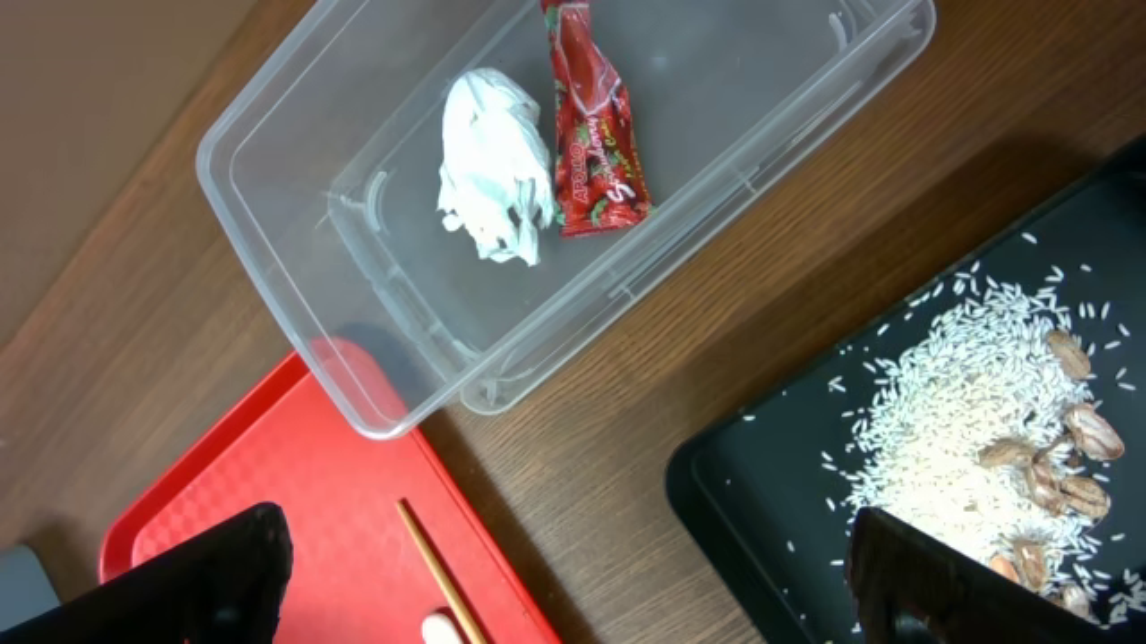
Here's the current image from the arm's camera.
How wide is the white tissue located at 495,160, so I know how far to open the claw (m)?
0.062

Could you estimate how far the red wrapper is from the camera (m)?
0.311

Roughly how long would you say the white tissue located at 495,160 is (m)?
0.103

